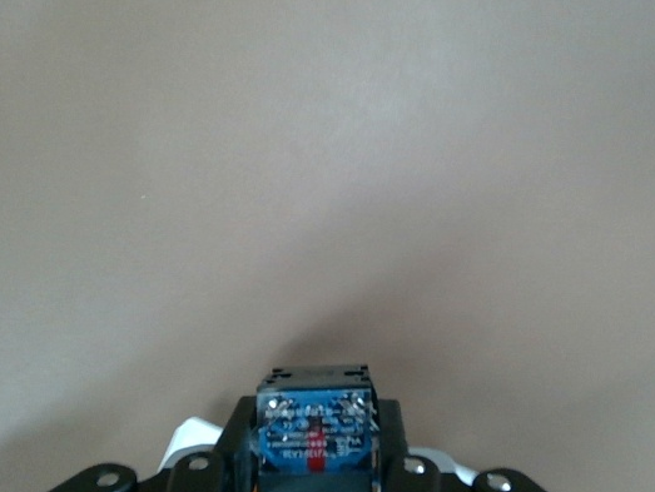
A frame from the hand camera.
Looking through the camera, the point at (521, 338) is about 39cm away.
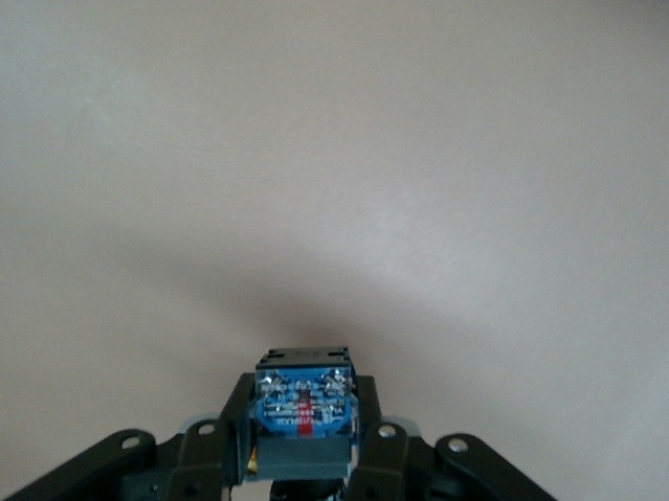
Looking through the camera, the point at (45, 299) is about 29cm away.
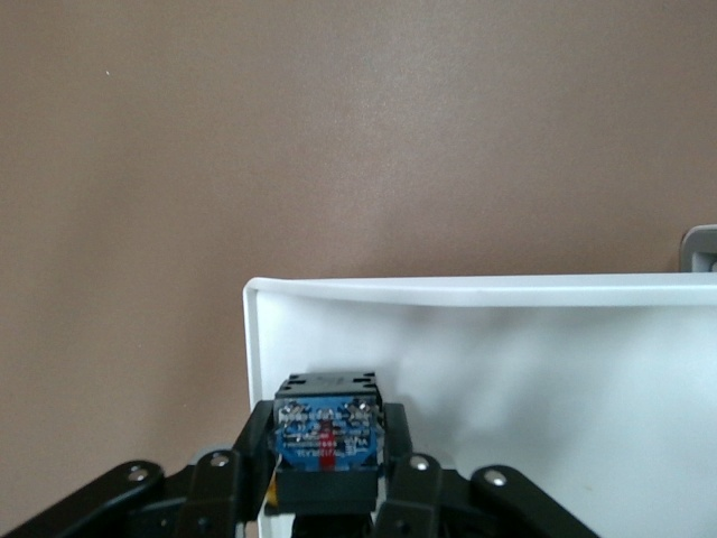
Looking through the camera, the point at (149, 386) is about 27cm away.
